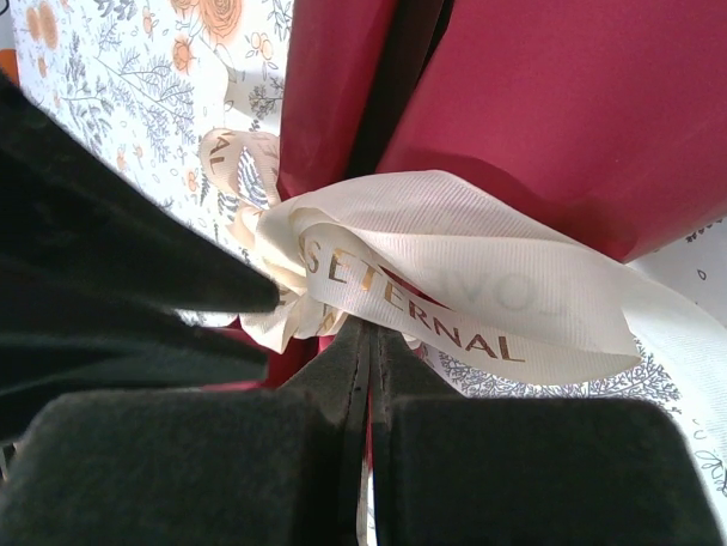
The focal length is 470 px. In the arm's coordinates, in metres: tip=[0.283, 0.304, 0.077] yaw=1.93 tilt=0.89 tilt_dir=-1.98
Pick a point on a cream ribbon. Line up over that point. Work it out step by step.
Cream ribbon: at (536, 309)
Going straight down, the gripper lands at: (475, 269)
Error right in the picture ~ 0.053 m
Error up in the picture ~ 0.020 m, ignoring height (the point only appears below the landing spot because of the viewpoint)
Picture right, in the arm's axes = (cos(yaw), sin(yaw)) = (cos(1.93), sin(1.93)) = (-0.352, 0.936)
Picture up, in the arm's axes = (-sin(yaw), cos(yaw)) = (-0.936, -0.352)
Move = error right * picture right + error up * picture up = 0.053 * (-0.352, 0.936) + 0.020 * (-0.936, -0.352) = (-0.037, 0.043) m
Target = tip + move = (0.283, 0.304) + (-0.037, 0.043) = (0.246, 0.347) m
Length of the move = sqrt((-0.037)**2 + 0.043**2) = 0.057 m
Lined up already (within 0.02 m)? 0.057 >= 0.02, so no
